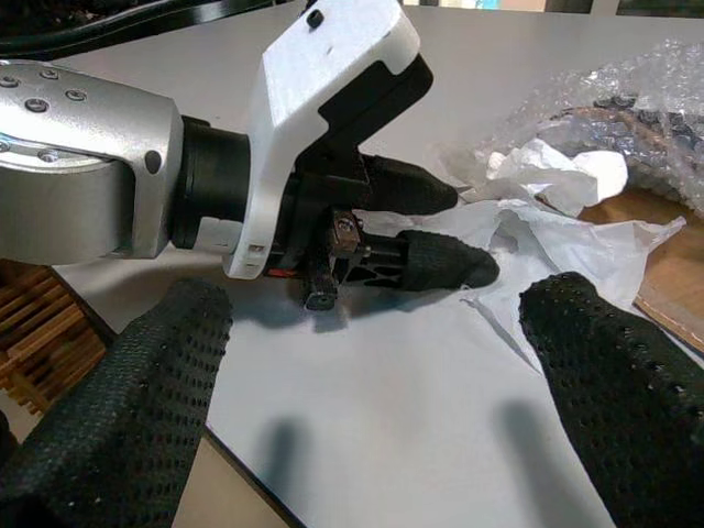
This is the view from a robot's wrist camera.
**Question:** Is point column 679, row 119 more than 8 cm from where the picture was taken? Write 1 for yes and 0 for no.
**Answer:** 1

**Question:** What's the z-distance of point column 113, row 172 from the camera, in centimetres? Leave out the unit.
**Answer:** 12.4

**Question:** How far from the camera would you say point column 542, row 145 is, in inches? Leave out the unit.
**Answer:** 8.0

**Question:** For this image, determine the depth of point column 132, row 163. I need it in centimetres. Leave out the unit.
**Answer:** 12.6

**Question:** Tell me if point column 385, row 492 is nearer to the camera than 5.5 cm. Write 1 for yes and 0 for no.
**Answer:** 0

